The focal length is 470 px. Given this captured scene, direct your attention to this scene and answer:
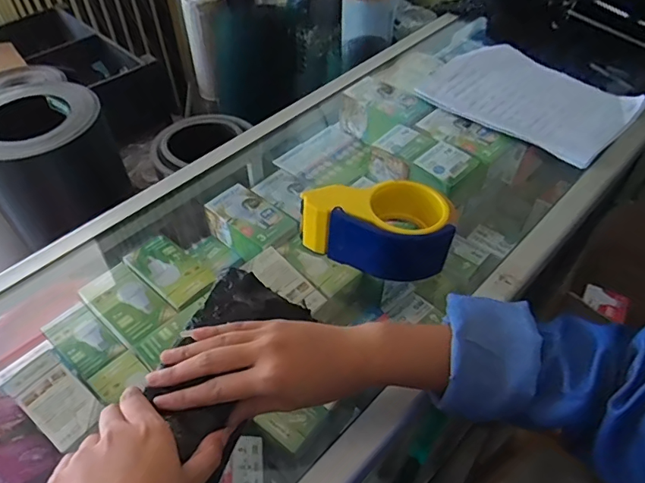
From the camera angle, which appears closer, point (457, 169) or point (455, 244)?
point (457, 169)

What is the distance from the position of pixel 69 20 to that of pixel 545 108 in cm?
198.2

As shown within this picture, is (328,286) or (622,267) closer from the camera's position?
(328,286)

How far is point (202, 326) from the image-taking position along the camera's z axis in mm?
345

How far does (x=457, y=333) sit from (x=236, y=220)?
14.46 inches

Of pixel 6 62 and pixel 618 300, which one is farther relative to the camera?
pixel 6 62

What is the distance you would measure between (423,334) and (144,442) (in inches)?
7.93

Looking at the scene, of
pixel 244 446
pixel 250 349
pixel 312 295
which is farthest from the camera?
pixel 312 295

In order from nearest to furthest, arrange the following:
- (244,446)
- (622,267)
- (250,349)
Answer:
1. (250,349)
2. (244,446)
3. (622,267)

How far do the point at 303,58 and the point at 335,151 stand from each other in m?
0.687

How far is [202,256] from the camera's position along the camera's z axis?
648 mm

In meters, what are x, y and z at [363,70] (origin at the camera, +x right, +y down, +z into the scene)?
(0.065, -0.273, 0.807)

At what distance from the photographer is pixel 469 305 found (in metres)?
0.364

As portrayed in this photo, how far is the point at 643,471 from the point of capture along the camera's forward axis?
0.315m

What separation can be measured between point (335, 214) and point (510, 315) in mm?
175

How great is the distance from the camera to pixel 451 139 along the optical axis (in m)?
0.643

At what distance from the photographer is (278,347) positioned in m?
0.312

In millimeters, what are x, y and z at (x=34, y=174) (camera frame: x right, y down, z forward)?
(-478, -109, 782)

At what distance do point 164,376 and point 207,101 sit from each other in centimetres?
151.0

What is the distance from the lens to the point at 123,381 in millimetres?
482

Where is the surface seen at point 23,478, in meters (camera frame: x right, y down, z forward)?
(-0.275, 0.217, 0.404)

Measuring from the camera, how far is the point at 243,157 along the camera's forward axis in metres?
0.666

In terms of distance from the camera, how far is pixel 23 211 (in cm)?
83.0
